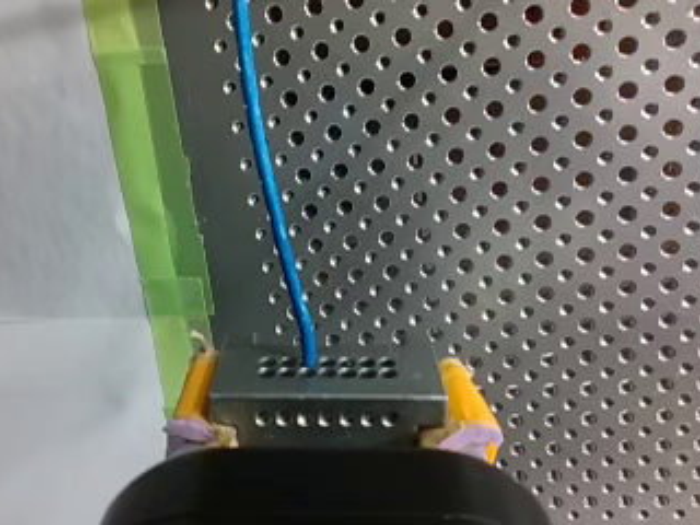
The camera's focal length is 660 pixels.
Find the distance between pixel (x=655, y=449) and pixel (x=458, y=29).
A: 6.5 inches
B: 4.2 inches
C: 10.2 inches
D: 15.8 inches
Answer:
C
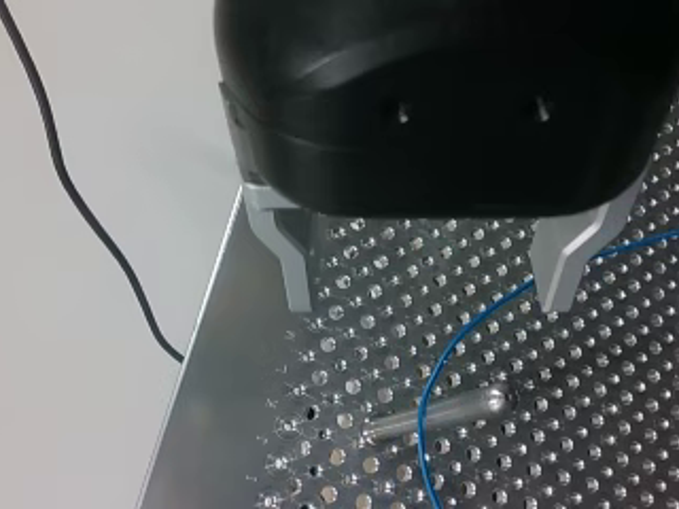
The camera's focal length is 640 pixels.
Find the distance between the metal post at (x=442, y=412) and pixel (x=54, y=465).
A: 7.8 inches
B: 3.1 inches
C: 5.0 inches
D: 2.0 inches
Answer:
A
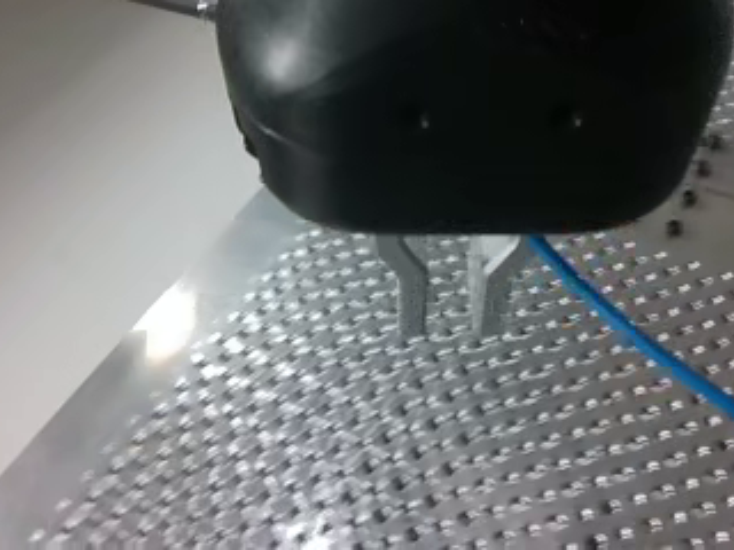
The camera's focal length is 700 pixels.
Find the distance between pixel (x=540, y=388) and pixel (x=386, y=406).
A: 7.3 inches
B: 3.5 inches
Answer:
B
